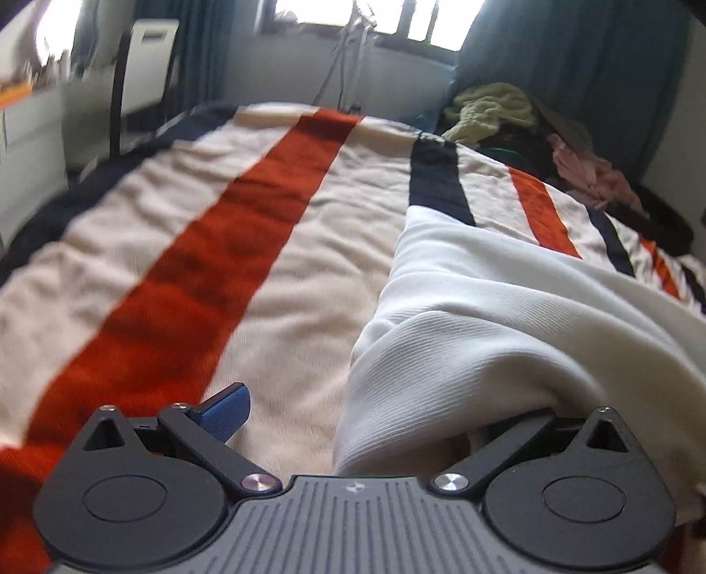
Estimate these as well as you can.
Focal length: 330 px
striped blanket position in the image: (247, 247)
